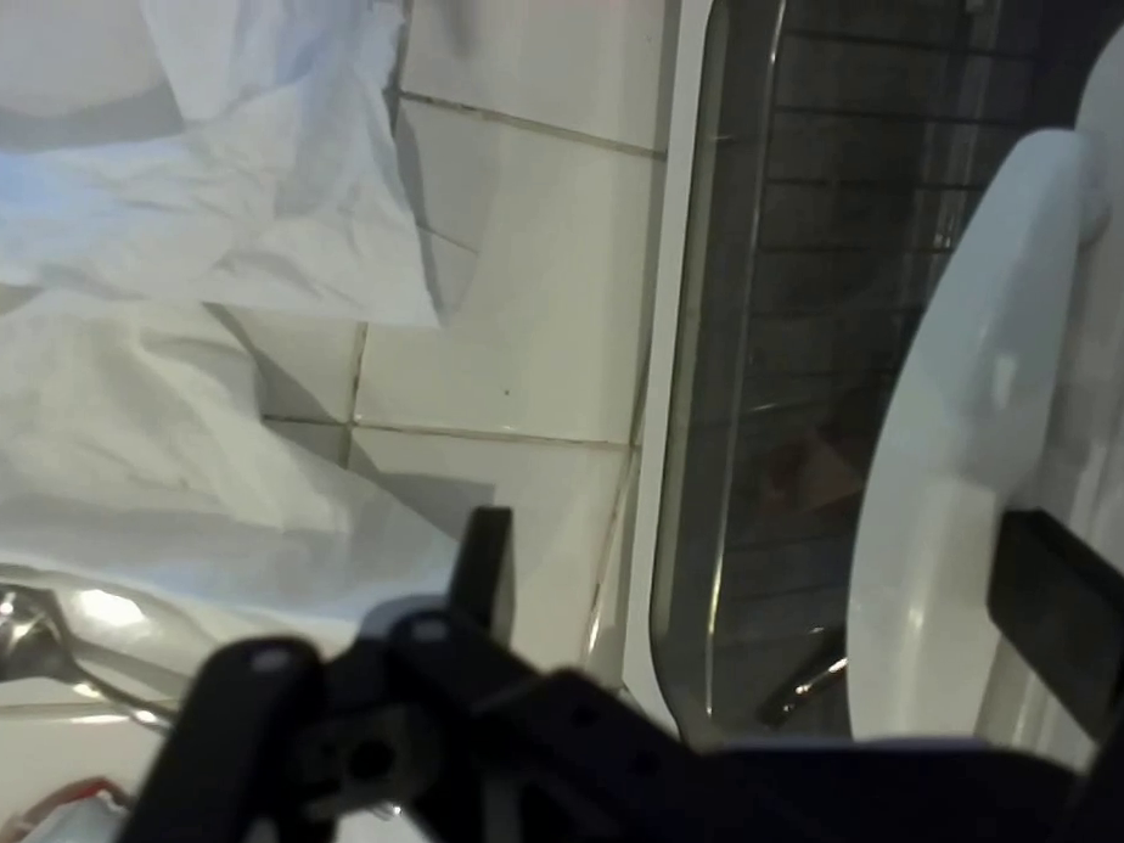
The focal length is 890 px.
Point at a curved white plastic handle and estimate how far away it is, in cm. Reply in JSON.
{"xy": [957, 451], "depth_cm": 14.5}
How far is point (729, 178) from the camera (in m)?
0.273
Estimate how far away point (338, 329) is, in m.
0.302
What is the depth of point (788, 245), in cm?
28.1
